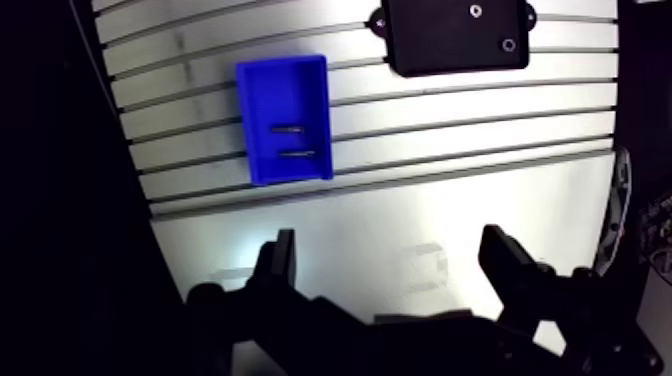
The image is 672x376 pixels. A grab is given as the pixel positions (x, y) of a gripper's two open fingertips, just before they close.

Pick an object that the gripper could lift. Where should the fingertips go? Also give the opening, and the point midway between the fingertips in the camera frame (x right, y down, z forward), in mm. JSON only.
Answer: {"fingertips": [[240, 125], [263, 123]], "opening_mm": 29, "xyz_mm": [-87, -83, 467]}

